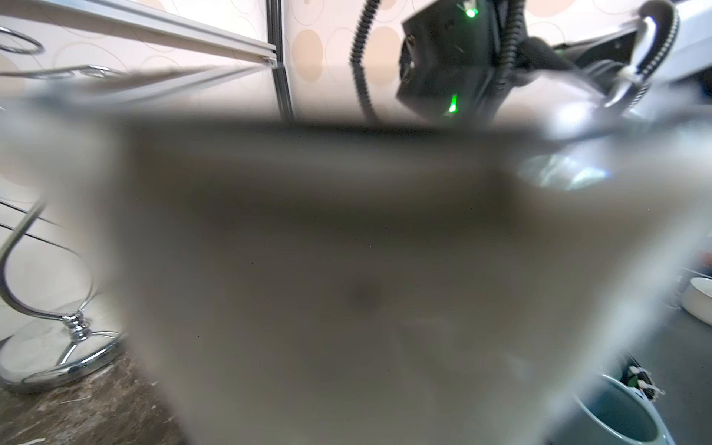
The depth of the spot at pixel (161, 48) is 48.1 centimeters.
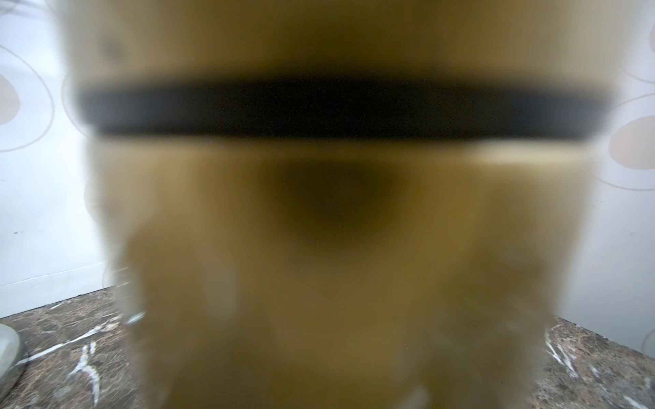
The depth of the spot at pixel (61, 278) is 28.9 centimeters.
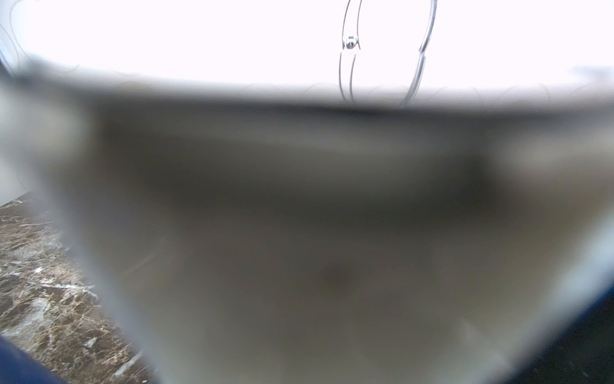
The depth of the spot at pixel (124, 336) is 20.3 centimeters.
